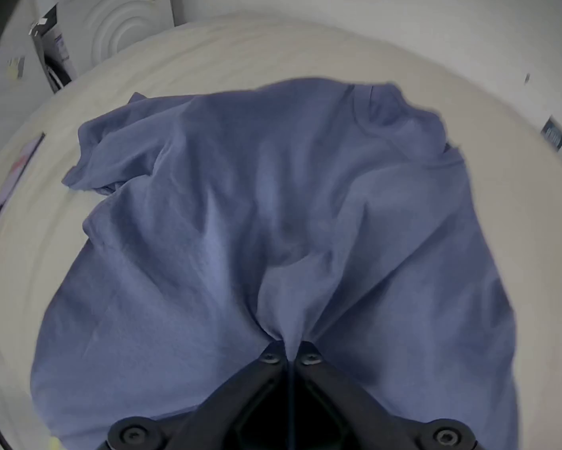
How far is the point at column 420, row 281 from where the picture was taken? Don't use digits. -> five inches
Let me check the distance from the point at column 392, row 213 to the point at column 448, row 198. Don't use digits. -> three inches
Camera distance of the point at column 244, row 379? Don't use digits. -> three inches
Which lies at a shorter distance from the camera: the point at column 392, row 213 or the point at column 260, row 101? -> the point at column 392, row 213
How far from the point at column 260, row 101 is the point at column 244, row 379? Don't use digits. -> eight inches
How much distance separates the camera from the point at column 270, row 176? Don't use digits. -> seven inches
